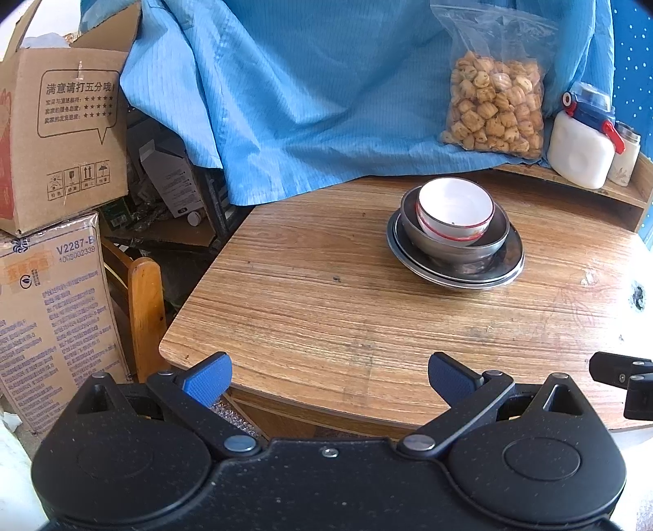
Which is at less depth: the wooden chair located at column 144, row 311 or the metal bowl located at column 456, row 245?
The metal bowl is closest.

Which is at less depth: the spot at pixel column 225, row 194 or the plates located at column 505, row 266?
The plates located at column 505, row 266 is closest.

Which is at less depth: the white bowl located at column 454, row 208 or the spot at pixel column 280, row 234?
The white bowl located at column 454, row 208 is closest.

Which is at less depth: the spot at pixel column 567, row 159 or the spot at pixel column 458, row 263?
The spot at pixel column 458, row 263 is closest.

